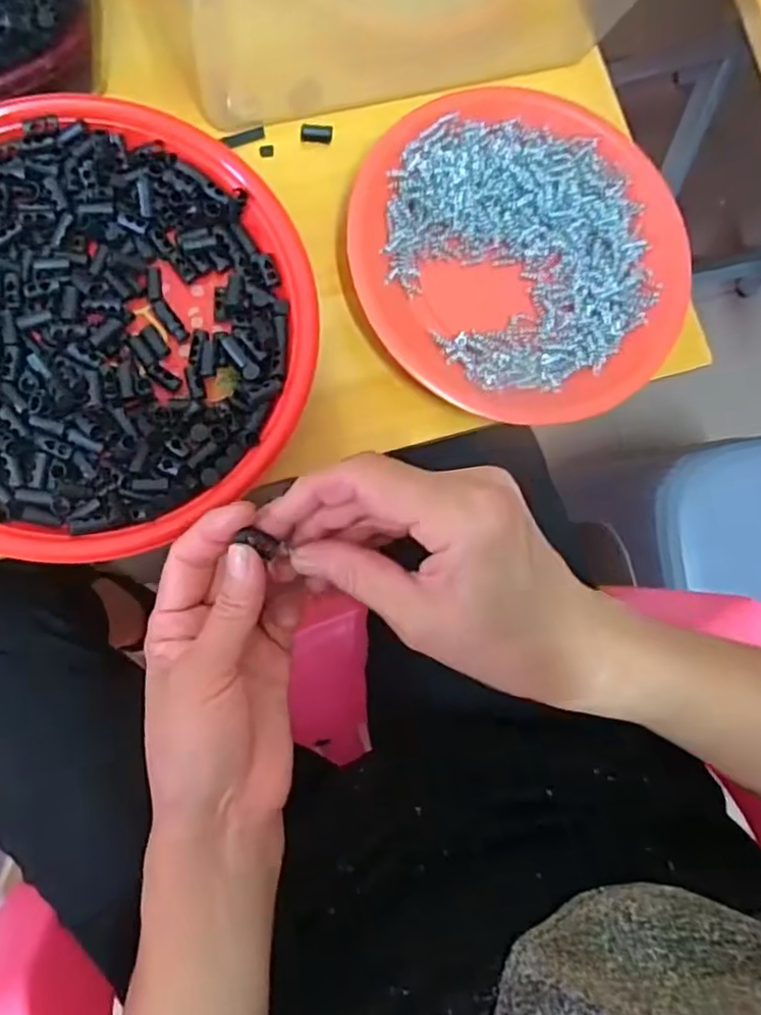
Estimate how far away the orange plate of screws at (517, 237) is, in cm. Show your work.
Edge pixels: (345, 256), (691, 256)
Real size: about 19.9 cm
Size in pixels = 691 - 345 = 346 px
Focal length: about 670 px
Depth = focal length * real size / size in pixels = 670 * 19.9 / 346 = 38.5 cm
